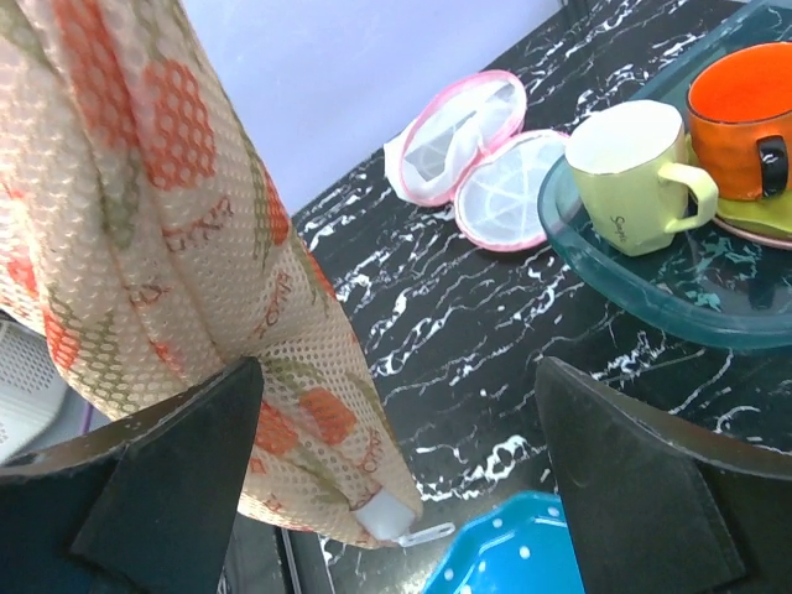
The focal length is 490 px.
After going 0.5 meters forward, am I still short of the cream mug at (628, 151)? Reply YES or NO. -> NO
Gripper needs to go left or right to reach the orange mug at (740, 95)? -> right
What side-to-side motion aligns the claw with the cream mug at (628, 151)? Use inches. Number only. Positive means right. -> +6.8
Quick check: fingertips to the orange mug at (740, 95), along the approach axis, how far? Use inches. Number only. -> 10.5
